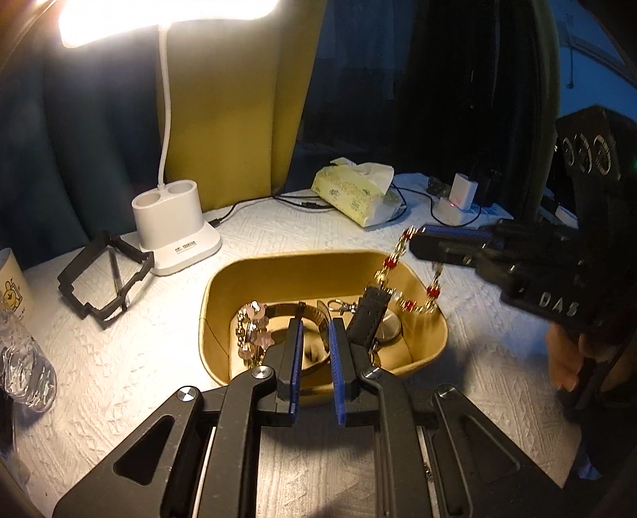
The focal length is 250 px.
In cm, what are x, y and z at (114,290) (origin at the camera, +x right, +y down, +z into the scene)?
(-22.7, 3.4, 20.7)

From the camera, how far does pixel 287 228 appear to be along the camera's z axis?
0.337m

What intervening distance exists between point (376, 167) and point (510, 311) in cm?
27.2

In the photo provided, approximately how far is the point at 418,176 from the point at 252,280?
55.1cm

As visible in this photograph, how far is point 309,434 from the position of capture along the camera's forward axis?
13.5 cm

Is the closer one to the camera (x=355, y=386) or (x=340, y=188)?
(x=355, y=386)

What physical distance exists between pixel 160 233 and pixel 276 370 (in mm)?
251

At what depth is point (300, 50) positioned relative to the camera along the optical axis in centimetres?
24.5

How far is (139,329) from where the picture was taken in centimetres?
17.8

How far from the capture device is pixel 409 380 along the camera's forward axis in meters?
0.171

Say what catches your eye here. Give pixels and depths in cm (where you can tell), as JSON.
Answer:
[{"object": "pink bead bracelet", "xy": [255, 322]}, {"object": "black-strap watch", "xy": [372, 314], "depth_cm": 13.5}, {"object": "gold tray", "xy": [223, 295], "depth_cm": 18.1}, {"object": "tissue pack", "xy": [354, 191], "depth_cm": 32.8}, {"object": "charger", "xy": [458, 199], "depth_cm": 38.6}, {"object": "white desk lamp", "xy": [175, 227], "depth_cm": 26.3}]

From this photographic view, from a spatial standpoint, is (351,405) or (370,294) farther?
(370,294)

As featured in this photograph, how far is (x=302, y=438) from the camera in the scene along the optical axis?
0.132 metres

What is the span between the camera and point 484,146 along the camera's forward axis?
28.56 inches

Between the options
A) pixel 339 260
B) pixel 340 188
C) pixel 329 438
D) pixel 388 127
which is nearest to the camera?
pixel 329 438

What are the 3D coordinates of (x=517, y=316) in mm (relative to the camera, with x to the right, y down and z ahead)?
(254, 71, 225)

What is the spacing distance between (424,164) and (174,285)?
70.6cm

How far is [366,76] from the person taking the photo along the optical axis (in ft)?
1.364
